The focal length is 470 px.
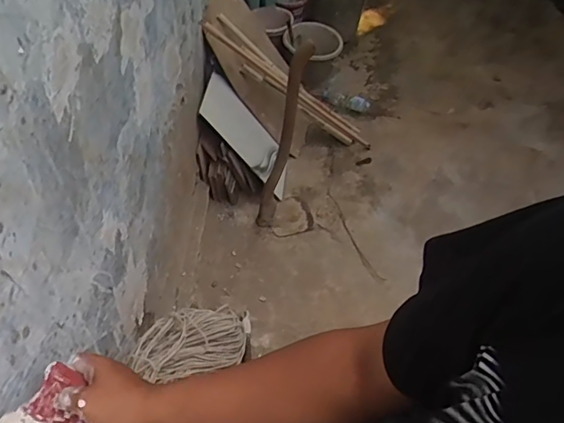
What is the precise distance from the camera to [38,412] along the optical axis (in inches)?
20.49

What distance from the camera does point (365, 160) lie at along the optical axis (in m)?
2.274

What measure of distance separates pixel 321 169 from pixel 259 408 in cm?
184.5

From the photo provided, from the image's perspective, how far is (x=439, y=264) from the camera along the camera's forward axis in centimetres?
41.8

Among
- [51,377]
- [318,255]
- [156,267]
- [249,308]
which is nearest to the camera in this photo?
[51,377]

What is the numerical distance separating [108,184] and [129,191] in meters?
0.141

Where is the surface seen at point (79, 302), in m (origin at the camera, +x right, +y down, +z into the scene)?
(-0.318, 0.142, 0.745)

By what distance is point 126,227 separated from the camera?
3.198ft

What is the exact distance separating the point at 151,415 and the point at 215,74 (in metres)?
1.592

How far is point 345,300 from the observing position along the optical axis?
178.0 centimetres

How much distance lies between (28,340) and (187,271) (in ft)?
3.423

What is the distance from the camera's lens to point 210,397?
1.501ft

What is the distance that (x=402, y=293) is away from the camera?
181.3cm

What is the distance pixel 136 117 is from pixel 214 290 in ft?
2.852

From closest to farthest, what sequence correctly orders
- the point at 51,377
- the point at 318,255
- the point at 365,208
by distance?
the point at 51,377
the point at 318,255
the point at 365,208

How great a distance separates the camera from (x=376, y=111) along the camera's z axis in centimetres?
257.1

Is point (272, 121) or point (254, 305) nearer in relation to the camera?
point (254, 305)

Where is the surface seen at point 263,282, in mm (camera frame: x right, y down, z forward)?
(-72, 266, 1793)

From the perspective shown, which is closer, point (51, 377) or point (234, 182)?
point (51, 377)

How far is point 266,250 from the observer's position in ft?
6.165

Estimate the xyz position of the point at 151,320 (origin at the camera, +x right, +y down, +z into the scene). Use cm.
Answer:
(-33.1, 27.5, 120.3)

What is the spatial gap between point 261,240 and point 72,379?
1.380 metres
